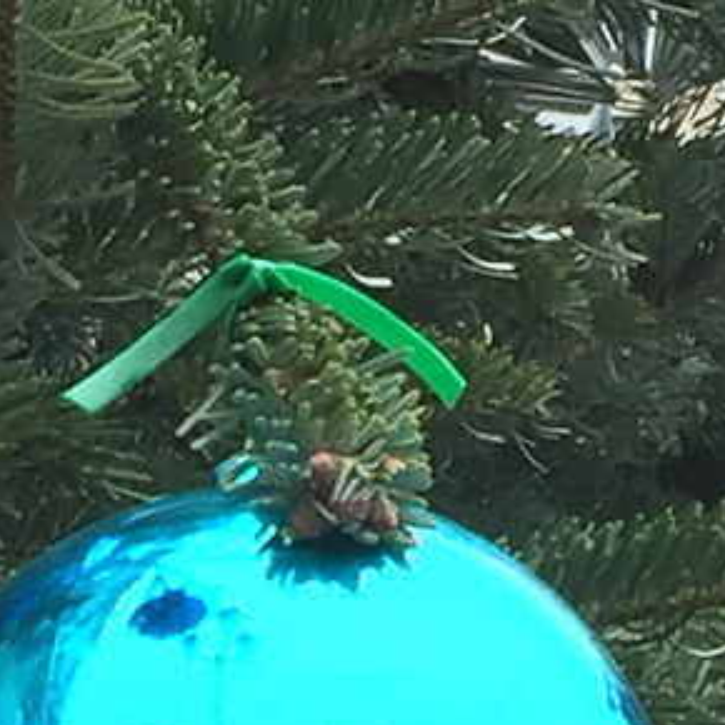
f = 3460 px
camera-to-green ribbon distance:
17.7 inches
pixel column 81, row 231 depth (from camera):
21.9 inches
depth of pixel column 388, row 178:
21.9 inches
